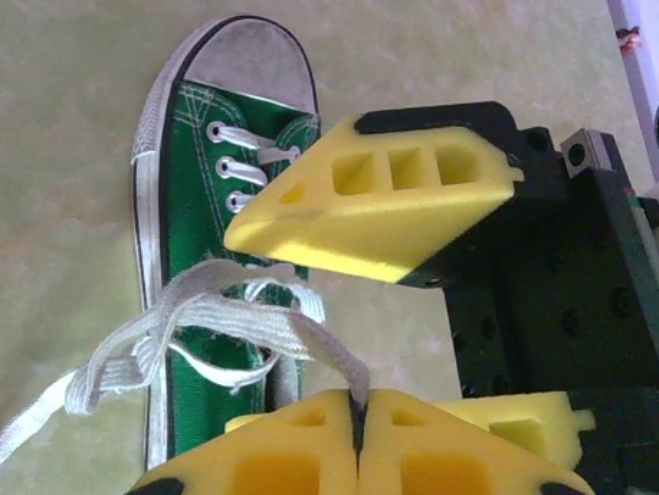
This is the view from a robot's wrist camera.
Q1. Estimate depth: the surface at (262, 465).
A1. 0.073 m

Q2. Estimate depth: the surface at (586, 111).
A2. 0.550 m

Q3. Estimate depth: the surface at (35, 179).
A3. 0.245 m

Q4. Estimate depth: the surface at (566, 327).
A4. 0.134 m

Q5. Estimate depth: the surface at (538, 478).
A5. 0.065 m

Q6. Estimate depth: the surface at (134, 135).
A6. 0.273 m

